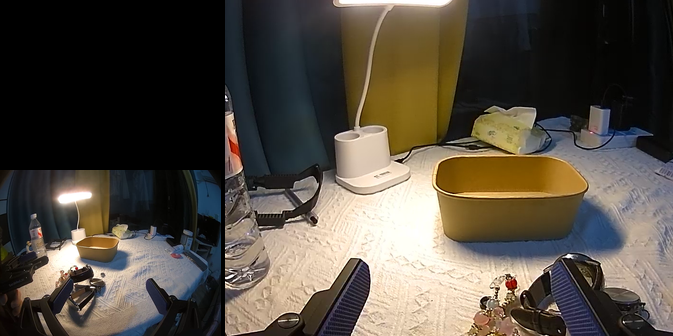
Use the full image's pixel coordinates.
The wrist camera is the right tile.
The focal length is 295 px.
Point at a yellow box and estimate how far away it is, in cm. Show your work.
Pixel: (512, 214)
Opposite edges: (438, 199), (584, 195)
Span in pixels = √((584 − 438)² + (199 − 195)²) = 146 px
True span ≈ 14.6 cm
Depth = focal length × true span / span in pixels = 295 × 14.6 / 146 = 29.5 cm
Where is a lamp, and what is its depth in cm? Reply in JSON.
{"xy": [373, 166], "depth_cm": 44.3}
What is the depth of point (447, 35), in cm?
49.0
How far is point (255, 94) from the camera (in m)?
0.36
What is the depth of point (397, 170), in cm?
44.9
